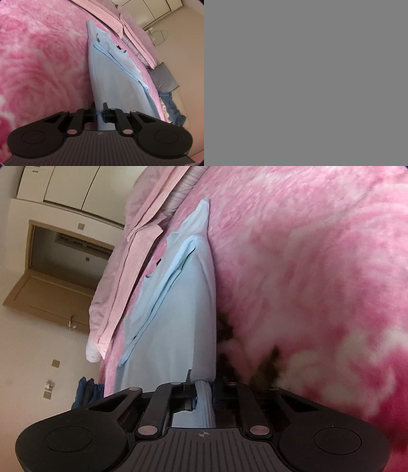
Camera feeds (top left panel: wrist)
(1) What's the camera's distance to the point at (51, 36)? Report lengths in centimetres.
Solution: 15.7
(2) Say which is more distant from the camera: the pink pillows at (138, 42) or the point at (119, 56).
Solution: pink pillows at (138, 42)
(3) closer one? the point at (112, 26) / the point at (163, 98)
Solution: point at (112, 26)
